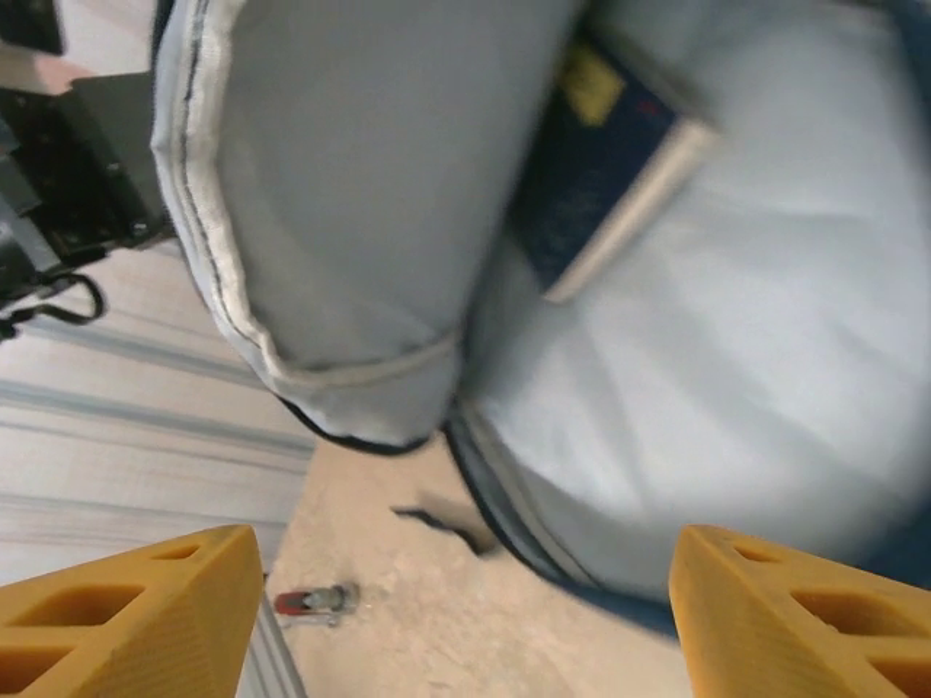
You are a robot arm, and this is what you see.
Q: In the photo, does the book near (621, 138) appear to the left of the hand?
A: no
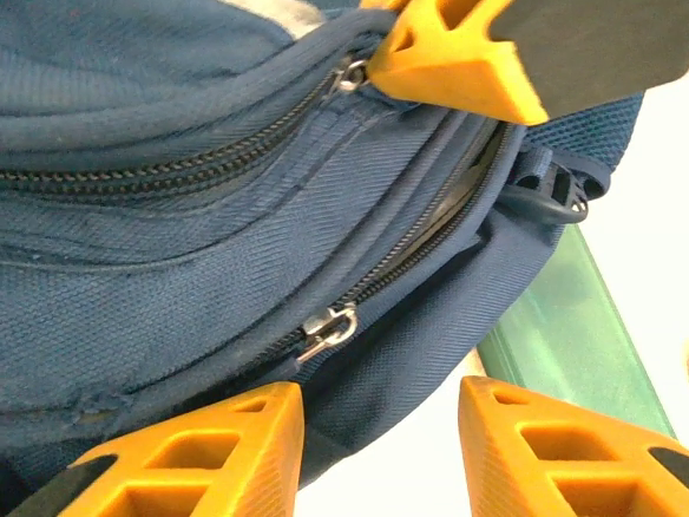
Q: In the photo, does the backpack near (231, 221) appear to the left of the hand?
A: yes
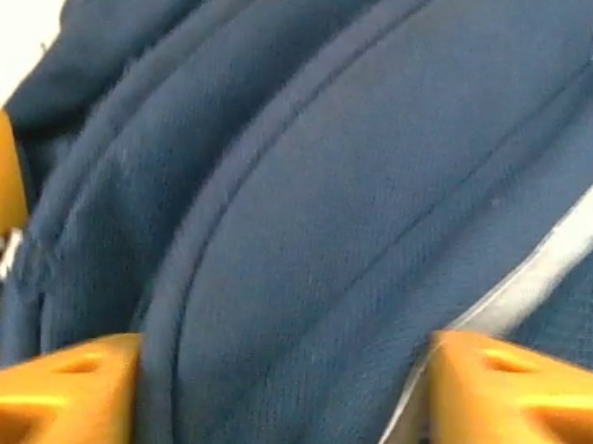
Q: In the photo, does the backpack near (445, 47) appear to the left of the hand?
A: no
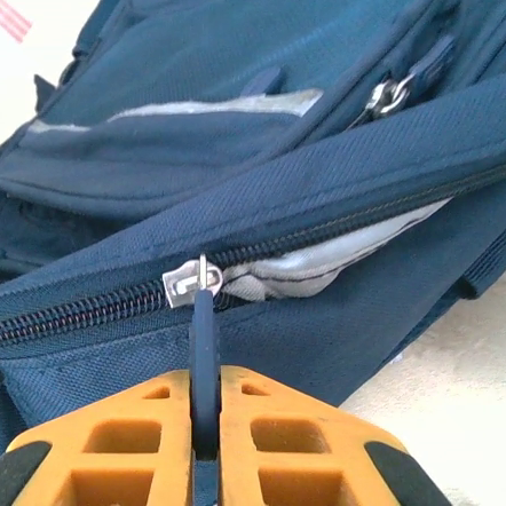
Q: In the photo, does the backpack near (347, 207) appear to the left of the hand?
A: no
